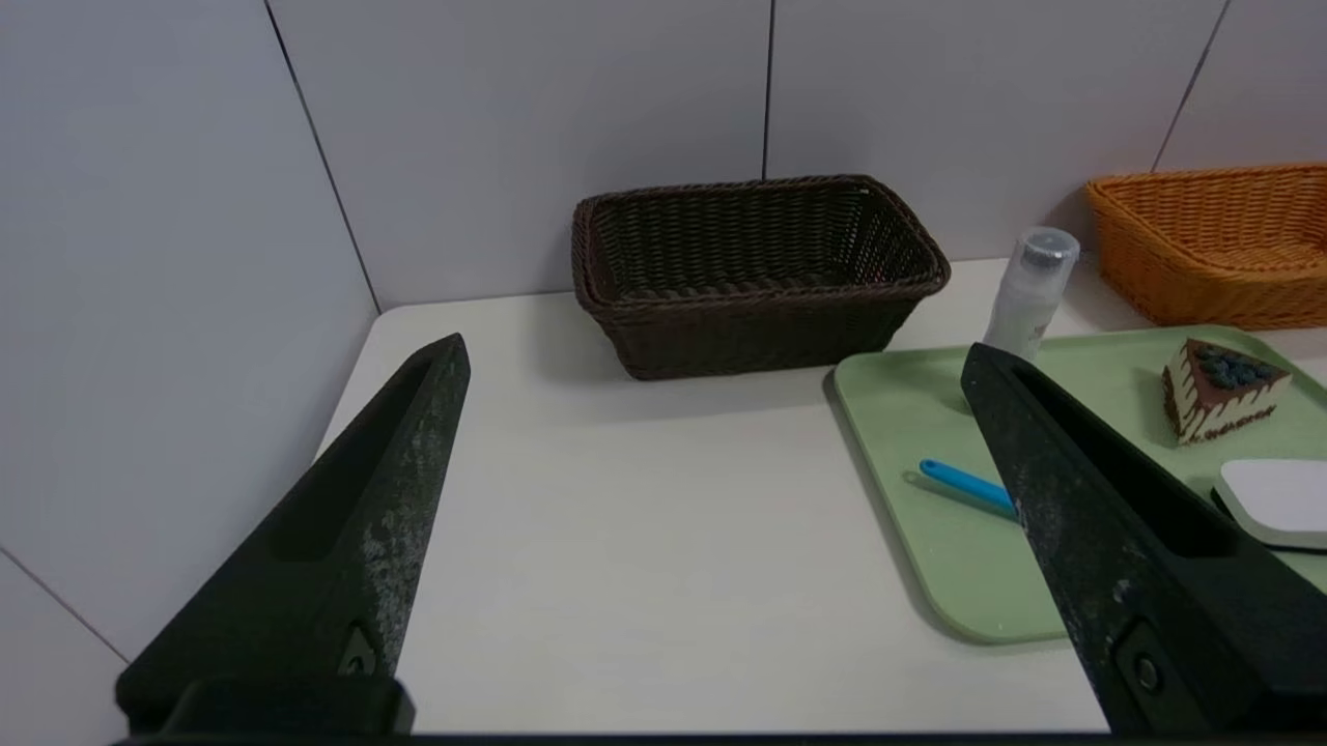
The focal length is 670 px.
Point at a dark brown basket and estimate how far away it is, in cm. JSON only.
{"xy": [753, 276], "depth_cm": 68.2}
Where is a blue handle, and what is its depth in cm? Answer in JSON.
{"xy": [941, 472], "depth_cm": 46.1}
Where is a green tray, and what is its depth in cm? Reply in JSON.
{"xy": [900, 392], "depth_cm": 55.7}
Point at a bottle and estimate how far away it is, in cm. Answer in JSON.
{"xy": [1043, 257], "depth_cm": 43.0}
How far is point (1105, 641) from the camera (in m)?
0.084
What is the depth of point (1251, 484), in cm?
43.1
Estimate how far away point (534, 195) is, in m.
0.638
